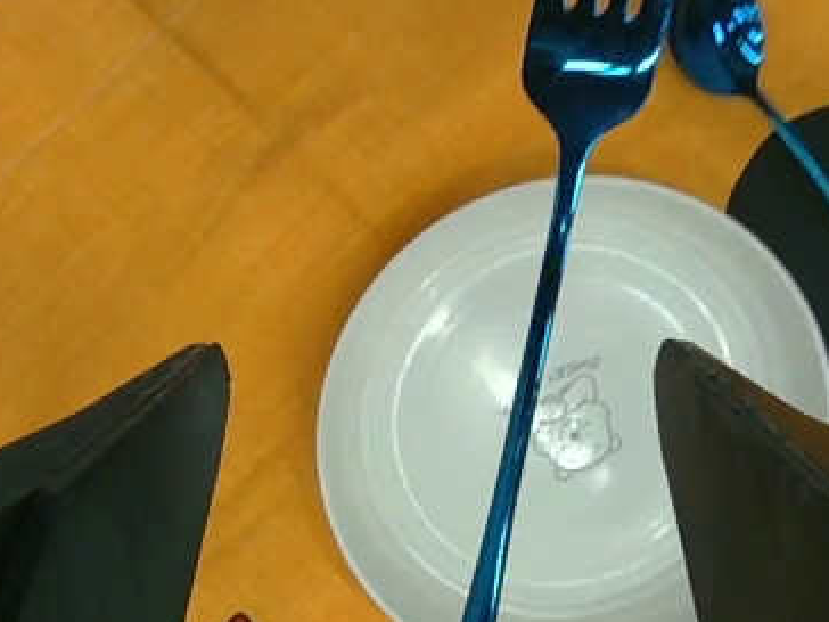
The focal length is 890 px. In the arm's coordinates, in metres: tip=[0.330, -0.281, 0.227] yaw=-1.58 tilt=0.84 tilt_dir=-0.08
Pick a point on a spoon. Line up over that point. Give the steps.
Spoon: at (718, 28)
Spot straight below the gripper: (403, 289)
Gap right in the image ≈ 0.117 m
Gap up in the image ≈ 0.096 m
Image right, in the arm's axes = (cos(yaw), sin(yaw)) = (cos(-1.58), sin(-1.58)) = (-0.009, -1.000)
Image up, in the arm's axes = (-sin(yaw), cos(yaw)) = (1.000, -0.009)
Move = gap right × image right + gap up × image up = 0.117 × (-0.009, -1.000) + 0.096 × (1.000, -0.009) = (0.095, -0.118) m
Target = tip + move = (0.330, -0.281) + (0.095, -0.118) = (0.425, -0.399) m
Length of the move = √(0.095² + (-0.118)²) = 0.151 m
Lined up before the move (within 0.02 m)? 0.151 ≥ 0.02, so no
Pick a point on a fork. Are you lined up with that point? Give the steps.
Fork: at (591, 55)
Spot straight below the gripper: (403, 289)
Gap right in the image ≈ 0.028 m
Gap up in the image ≈ 0.053 m
Image right, in the arm's axes = (cos(yaw), sin(yaw)) = (cos(-1.58), sin(-1.58)) = (-0.009, -1.000)
Image up, in the arm's axes = (-sin(yaw), cos(yaw)) = (1.000, -0.009)
Move = gap right × image right + gap up × image up = 0.028 × (-0.009, -1.000) + 0.053 × (1.000, -0.009) = (0.053, -0.028) m
Target = tip + move = (0.330, -0.281) + (0.053, -0.028) = (0.383, -0.309) m
Length of the move = √(0.053² + (-0.028)²) = 0.060 m
Lined up (within 0.02 m)? 0.060 ≥ 0.02, so no
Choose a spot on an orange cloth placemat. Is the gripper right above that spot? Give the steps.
Orange cloth placemat: at (242, 80)
Spot straight below the gripper: (403, 289)
Gap right in the image ≈ -0.060 m
Gap up in the image ≈ 0.077 m
Image right, in the arm's axes = (cos(yaw), sin(yaw)) = (cos(-1.58), sin(-1.58)) = (-0.009, -1.000)
Image up, in the arm's axes = (-sin(yaw), cos(yaw)) = (1.000, -0.009)
Move = gap right × image right + gap up × image up = -0.060 × (-0.009, -1.000) + 0.077 × (1.000, -0.009) = (0.078, 0.059) m
Target = tip + move = (0.330, -0.281) + (0.078, 0.059) = (0.408, -0.222) m
Length of the move = √(0.078² + 0.059²) = 0.098 m
Lined up (within 0.02 m)? 0.098 ≥ 0.02, so no
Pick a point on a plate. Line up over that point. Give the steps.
Plate: at (661, 267)
Spot straight below the gripper: (403, 289)
Gap right in the image ≈ 0.102 m
Gap up in the image ≈ 0.006 m
Image right, in the arm's axes = (cos(yaw), sin(yaw)) = (cos(-1.58), sin(-1.58)) = (-0.009, -1.000)
Image up, in the arm's axes = (-sin(yaw), cos(yaw)) = (1.000, -0.009)
Move = gap right × image right + gap up × image up = 0.102 × (-0.009, -1.000) + 0.006 × (1.000, -0.009) = (0.005, -0.102) m
Target = tip + move = (0.330, -0.281) + (0.005, -0.102) = (0.335, -0.383) m
Length of the move = √(0.005² + (-0.102)²) = 0.102 m
Lined up before the move (within 0.02 m)? 0.102 ≥ 0.02, so no
